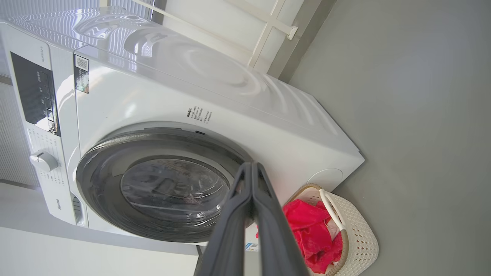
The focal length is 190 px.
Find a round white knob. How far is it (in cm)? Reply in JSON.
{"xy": [43, 160], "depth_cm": 41.2}
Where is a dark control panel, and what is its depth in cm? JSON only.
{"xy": [37, 96], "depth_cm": 34.4}
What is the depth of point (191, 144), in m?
0.389
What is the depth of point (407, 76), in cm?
48.5
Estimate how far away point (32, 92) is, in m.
0.341
